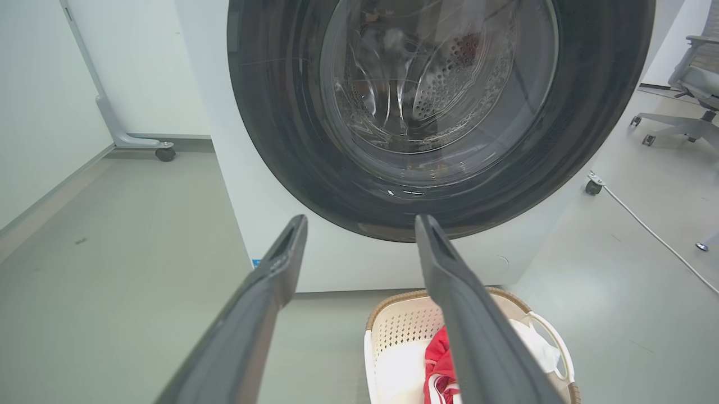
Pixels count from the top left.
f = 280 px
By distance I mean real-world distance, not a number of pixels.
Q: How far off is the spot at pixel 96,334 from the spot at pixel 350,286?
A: As the crow flies, the spot at pixel 350,286 to the spot at pixel 96,334 is 50.4 cm.
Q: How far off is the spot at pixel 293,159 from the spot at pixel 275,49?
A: As the crow flies, the spot at pixel 275,49 to the spot at pixel 293,159 is 14.0 cm.
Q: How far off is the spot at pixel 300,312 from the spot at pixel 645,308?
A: As the crow flies, the spot at pixel 645,308 to the spot at pixel 300,312 is 90.6 cm.
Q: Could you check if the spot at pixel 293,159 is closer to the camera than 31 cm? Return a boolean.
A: false
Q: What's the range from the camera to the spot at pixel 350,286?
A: The distance between the lens and the spot at pixel 350,286 is 63.1 cm.
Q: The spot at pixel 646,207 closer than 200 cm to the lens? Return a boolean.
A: true
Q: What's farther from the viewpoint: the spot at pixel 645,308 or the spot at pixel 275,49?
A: Of the spot at pixel 645,308 and the spot at pixel 275,49, the more remote from the camera is the spot at pixel 645,308.
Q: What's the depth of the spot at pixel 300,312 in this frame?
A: In camera coordinates, the spot at pixel 300,312 has a depth of 59.5 cm.
